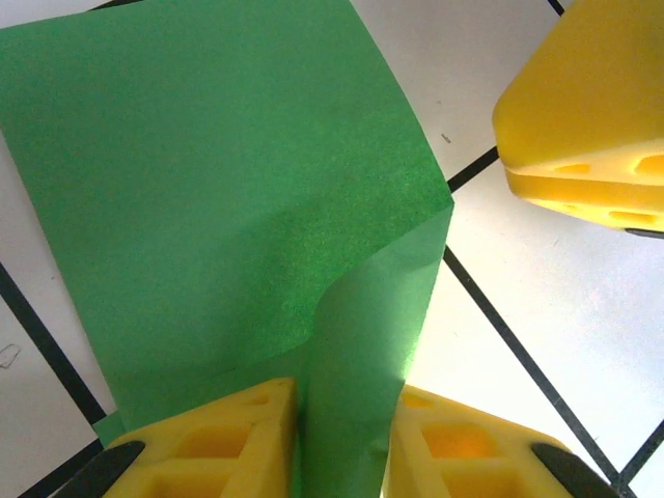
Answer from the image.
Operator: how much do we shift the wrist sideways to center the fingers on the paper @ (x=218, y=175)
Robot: Something like 3.2 cm to the left.
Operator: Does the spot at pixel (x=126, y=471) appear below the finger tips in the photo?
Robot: Yes.
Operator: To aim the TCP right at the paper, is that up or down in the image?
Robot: Needs to go up.
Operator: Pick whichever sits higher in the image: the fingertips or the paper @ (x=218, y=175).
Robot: The paper @ (x=218, y=175) is higher in the image.
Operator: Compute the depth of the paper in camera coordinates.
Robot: It's 11.0 cm away.
